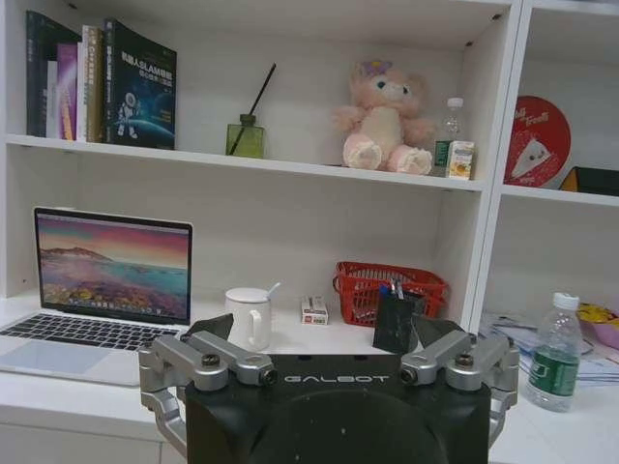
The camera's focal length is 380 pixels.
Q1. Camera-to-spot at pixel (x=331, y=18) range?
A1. 81.4 centimetres

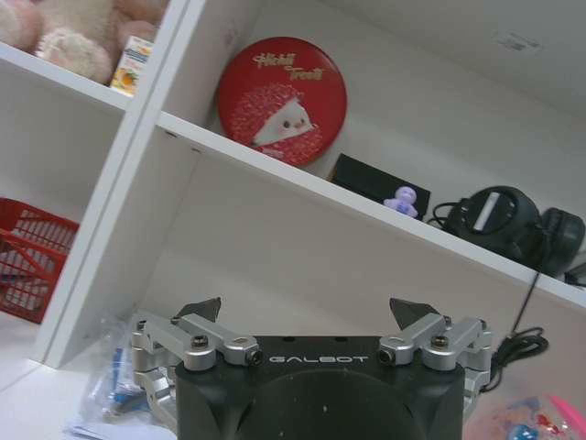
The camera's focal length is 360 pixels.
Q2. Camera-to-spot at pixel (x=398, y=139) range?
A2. 66.8 centimetres

